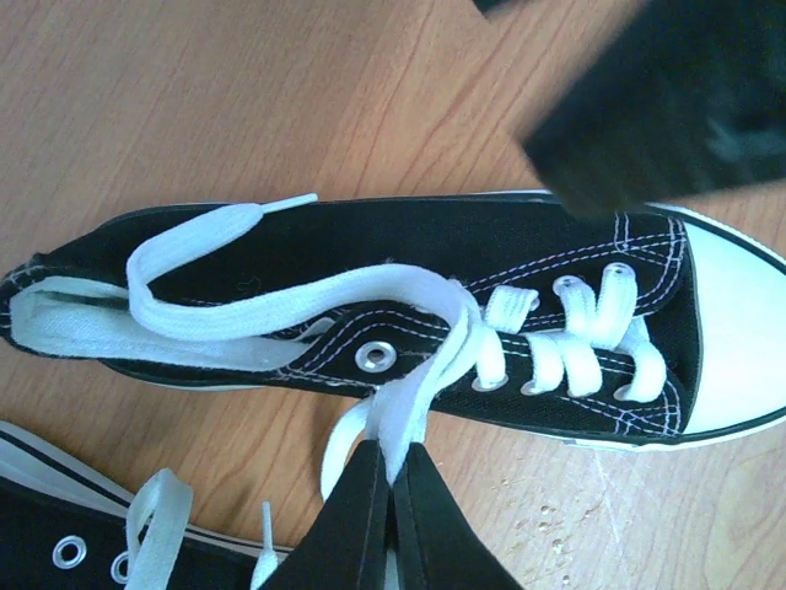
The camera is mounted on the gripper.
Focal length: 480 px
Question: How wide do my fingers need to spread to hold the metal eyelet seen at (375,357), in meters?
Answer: Approximately 0.010 meters

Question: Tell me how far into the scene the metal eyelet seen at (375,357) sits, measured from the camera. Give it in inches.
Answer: Approximately 4.9 inches

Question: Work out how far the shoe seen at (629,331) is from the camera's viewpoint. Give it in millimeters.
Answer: Approximately 145 millimeters

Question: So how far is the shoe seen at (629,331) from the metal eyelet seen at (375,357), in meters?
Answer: Approximately 0.080 meters

